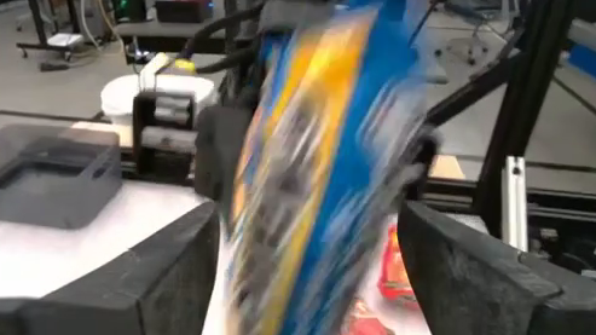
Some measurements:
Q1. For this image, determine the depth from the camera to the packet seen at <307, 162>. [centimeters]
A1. The camera is 11.0 centimeters from the packet seen at <307, 162>.

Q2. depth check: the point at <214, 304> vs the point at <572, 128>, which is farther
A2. I think the point at <572, 128>.

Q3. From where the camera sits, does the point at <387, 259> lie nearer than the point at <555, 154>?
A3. Yes.

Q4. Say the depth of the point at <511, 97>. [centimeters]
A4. Close to 48.5 centimeters.

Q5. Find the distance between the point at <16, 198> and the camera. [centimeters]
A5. I'd say 48.5 centimeters.

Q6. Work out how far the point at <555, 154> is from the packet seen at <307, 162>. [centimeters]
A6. The distance is about 289.3 centimeters.

